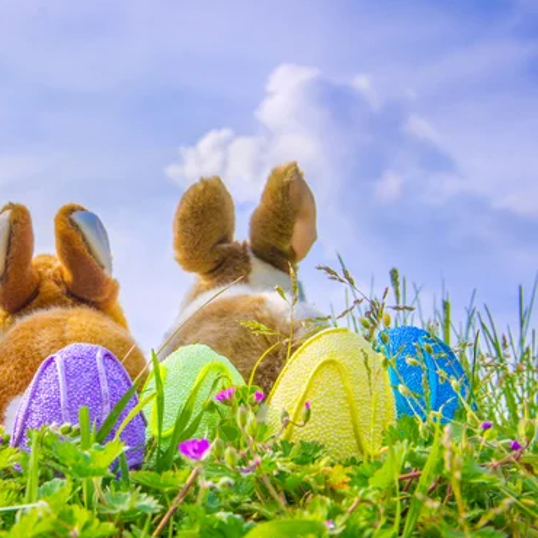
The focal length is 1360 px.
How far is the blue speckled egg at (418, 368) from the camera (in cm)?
50.6
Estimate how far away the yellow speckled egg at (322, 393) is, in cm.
46.6
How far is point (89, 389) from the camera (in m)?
0.465
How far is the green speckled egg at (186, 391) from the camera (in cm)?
48.2
